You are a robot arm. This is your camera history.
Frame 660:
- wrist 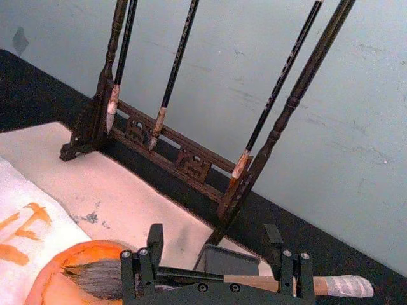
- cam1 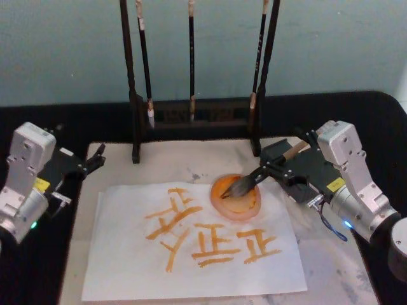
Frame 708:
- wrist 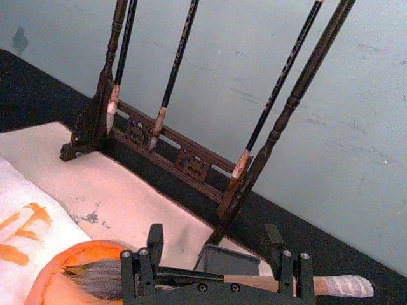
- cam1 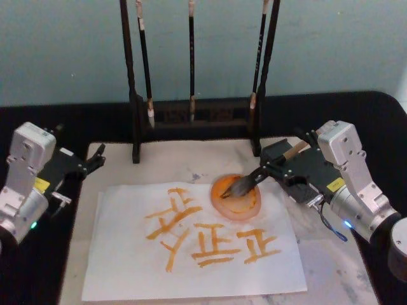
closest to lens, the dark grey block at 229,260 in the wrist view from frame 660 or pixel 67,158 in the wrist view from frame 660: the dark grey block at 229,260 in the wrist view from frame 660
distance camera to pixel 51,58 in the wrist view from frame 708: 26 inches
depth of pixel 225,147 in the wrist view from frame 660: 19 inches
